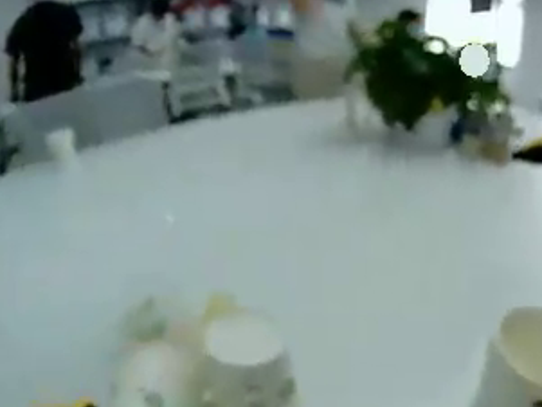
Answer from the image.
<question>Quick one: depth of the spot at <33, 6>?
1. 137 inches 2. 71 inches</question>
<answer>2. 71 inches</answer>
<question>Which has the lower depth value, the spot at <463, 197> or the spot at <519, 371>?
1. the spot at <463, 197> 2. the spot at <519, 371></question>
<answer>2. the spot at <519, 371></answer>
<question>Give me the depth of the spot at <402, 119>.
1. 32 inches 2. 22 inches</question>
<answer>1. 32 inches</answer>
